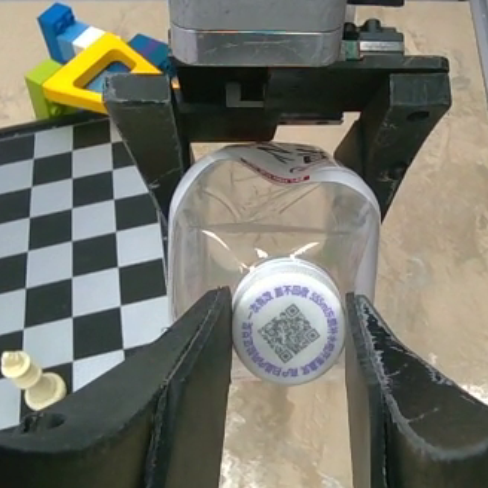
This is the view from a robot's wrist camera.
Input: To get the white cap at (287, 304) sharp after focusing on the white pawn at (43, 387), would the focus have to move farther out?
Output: no
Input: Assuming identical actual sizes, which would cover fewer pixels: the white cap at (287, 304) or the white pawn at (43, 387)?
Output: the white pawn
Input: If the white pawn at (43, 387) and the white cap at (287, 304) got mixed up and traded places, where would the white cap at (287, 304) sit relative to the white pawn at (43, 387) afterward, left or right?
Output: left
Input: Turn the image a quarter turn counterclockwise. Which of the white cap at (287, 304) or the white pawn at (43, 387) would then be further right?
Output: the white pawn
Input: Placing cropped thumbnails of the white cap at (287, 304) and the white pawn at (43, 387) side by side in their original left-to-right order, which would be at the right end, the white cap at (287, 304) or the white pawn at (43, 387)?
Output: the white cap
